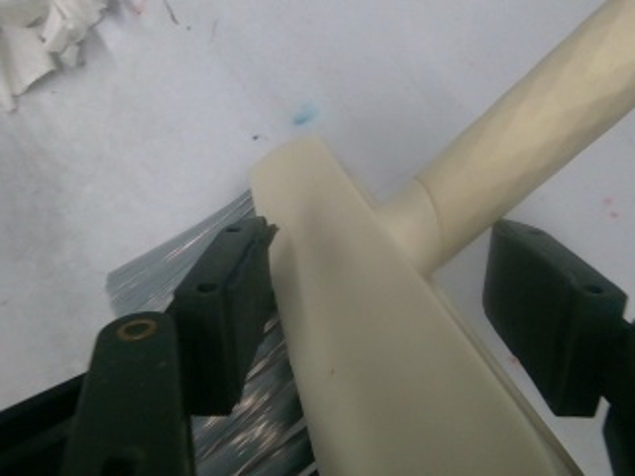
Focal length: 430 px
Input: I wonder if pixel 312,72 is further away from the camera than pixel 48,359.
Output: yes
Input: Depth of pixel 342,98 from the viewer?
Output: Pixel 342,98 sits about 7.6 inches away.
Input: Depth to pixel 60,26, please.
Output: Roughly 7.4 inches.
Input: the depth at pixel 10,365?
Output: About 6.2 inches.
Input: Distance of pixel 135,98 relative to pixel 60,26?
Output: 1.6 inches
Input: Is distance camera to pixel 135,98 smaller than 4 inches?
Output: no
